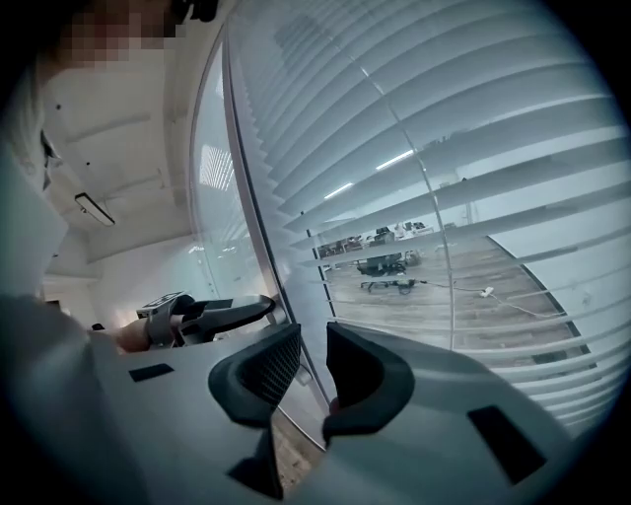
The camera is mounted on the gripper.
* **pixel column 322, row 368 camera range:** 154 millimetres
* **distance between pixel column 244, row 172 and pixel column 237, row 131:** 68 millimetres
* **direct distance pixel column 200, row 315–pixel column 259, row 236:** 114 millimetres
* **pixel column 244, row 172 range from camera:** 160 millimetres
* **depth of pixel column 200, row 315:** 135 millimetres
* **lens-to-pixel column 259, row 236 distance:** 162 millimetres
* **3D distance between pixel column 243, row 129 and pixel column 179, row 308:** 241 millimetres
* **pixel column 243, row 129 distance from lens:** 153 millimetres
